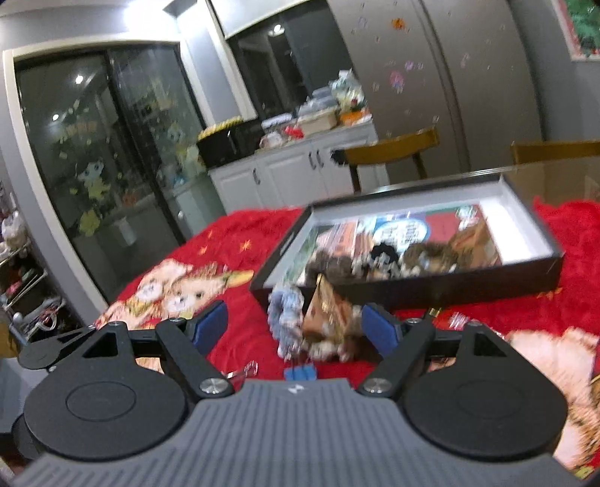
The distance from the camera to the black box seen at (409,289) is 22 centimeters.
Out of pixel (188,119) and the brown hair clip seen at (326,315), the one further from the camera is pixel (188,119).
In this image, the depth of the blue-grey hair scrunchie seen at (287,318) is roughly 23 centimeters.
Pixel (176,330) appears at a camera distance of 8 centimeters.
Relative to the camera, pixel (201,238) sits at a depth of 64 centimeters.
